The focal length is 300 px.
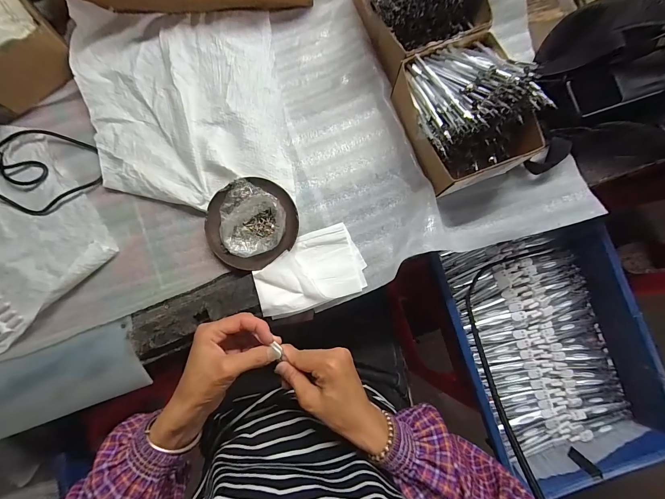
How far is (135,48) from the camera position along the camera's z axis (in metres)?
0.40

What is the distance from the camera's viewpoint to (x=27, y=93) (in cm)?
39.1

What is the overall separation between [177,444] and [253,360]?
11.2 cm

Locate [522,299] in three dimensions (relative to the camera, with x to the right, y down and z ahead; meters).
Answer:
(0.322, 0.084, 0.514)

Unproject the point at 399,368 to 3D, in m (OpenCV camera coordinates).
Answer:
(0.116, 0.206, 0.526)

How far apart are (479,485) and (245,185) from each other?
17.36 inches

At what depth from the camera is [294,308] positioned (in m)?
0.39

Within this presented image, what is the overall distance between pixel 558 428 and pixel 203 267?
2.041 ft

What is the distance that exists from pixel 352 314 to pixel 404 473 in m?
0.37

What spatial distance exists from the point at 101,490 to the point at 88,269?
24.0 cm

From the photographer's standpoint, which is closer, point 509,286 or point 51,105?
point 51,105

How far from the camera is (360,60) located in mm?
412

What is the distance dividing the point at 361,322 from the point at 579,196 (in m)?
0.43

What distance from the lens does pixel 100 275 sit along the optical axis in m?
0.39

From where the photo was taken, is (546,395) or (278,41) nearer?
(278,41)

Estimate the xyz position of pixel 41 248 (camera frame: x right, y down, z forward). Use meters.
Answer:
(-0.375, -0.001, 0.390)

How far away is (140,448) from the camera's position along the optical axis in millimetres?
294

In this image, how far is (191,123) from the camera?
1.338 feet

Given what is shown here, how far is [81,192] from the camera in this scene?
15.69 inches

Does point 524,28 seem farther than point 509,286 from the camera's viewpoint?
No

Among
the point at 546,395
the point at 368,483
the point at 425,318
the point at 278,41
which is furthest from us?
the point at 425,318

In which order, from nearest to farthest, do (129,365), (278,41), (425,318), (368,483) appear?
(368,483)
(129,365)
(278,41)
(425,318)

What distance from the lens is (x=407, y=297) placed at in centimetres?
83.7
